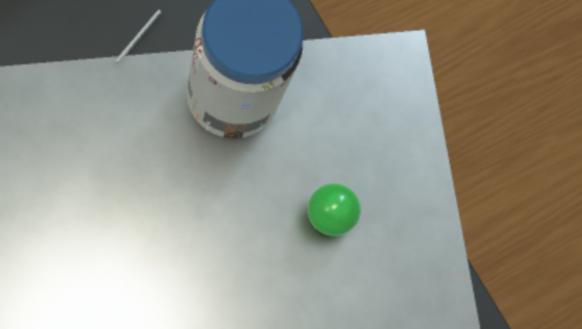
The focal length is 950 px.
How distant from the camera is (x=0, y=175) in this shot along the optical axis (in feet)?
2.336

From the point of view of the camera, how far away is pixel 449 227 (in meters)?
0.760

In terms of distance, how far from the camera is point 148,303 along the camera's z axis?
706mm

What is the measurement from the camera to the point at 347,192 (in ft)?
2.351

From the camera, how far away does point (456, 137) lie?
1813mm

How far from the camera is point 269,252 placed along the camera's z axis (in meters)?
0.731
